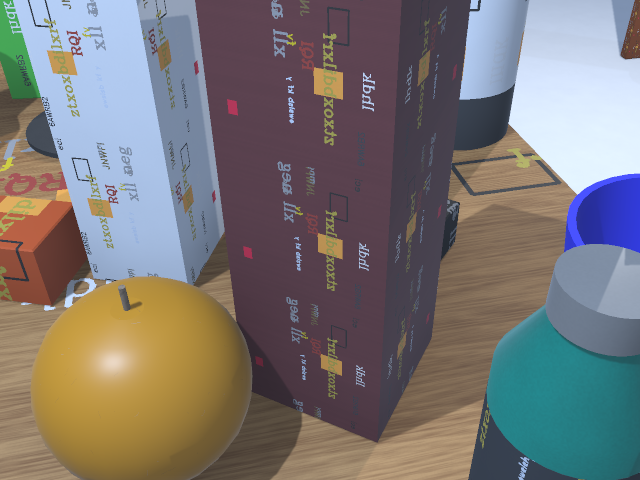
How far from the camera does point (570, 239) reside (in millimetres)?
229

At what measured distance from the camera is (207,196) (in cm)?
36.7

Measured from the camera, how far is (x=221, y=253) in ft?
1.266

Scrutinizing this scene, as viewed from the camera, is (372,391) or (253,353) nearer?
(372,391)

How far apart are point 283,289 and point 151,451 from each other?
0.242ft

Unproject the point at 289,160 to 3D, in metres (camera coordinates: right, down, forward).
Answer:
(-0.010, -0.026, 0.216)

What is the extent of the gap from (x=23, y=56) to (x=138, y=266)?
287 millimetres

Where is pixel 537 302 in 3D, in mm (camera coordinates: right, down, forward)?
(114, 33, 348)

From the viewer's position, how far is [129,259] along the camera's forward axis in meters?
0.353

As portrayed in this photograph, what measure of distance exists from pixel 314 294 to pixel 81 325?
8.4cm

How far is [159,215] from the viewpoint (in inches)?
12.99

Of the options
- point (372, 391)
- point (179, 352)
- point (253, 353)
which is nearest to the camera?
point (179, 352)

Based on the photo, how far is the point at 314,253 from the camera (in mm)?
234

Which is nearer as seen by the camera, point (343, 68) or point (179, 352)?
point (343, 68)

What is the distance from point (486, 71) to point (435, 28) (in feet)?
0.851

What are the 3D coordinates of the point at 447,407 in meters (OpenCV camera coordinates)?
(0.057, 0.074, 0.294)

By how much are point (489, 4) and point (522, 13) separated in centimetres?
3.3

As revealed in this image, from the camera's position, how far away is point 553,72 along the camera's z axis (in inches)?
85.84

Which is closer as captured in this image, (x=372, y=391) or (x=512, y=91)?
(x=372, y=391)

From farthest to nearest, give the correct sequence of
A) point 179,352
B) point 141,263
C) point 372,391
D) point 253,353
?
point 141,263 > point 253,353 > point 372,391 > point 179,352

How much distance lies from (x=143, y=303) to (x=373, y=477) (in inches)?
4.55

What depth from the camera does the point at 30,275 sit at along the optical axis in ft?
1.116

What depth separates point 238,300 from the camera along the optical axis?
0.269 metres
